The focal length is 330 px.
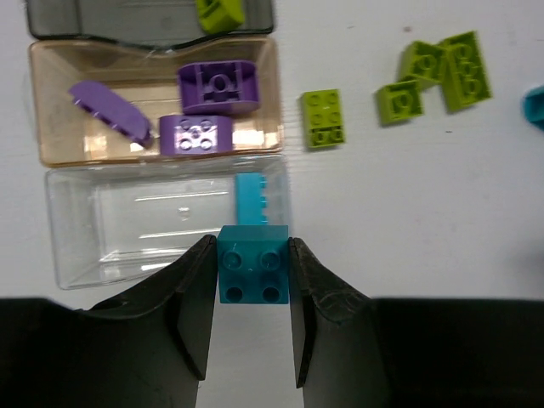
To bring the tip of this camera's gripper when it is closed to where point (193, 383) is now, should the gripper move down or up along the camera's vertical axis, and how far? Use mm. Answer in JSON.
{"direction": "down", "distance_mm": 36}

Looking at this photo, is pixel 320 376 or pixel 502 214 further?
pixel 502 214

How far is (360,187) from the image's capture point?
31.2cm

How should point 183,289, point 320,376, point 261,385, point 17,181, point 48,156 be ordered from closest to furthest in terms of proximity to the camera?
point 320,376, point 183,289, point 48,156, point 17,181, point 261,385

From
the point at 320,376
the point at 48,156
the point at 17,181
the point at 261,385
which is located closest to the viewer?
the point at 320,376

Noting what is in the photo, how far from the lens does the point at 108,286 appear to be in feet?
0.934

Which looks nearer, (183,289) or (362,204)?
(183,289)

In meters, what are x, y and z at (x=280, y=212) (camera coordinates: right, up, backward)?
(0.014, -0.004, -0.301)

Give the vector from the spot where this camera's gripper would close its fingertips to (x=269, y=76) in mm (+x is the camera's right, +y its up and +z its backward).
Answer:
(8, 113, -96)

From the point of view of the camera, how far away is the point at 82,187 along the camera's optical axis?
26.2 cm

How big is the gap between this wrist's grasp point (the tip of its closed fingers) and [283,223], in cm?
15.3

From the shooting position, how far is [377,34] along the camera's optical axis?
0.309 metres

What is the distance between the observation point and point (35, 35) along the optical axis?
0.210m

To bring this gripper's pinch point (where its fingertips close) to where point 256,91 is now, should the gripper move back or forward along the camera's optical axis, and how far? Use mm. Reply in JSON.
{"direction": "forward", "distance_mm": 114}

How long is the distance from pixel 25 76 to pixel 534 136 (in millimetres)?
475

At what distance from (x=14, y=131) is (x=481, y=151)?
424 mm

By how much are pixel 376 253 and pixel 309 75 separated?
0.177m

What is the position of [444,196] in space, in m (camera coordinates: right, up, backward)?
(0.175, 0.010, -0.325)

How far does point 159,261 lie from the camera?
0.948 feet

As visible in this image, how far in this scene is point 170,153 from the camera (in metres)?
0.266

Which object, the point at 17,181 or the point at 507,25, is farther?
the point at 507,25

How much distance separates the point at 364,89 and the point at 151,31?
195 millimetres

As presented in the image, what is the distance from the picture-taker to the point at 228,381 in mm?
302

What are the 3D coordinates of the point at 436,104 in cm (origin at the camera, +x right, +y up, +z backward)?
(16.5, 9.9, -32.0)

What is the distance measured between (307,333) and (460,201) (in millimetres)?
308

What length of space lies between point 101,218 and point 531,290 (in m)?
0.426

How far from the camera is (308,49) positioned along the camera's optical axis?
0.986ft
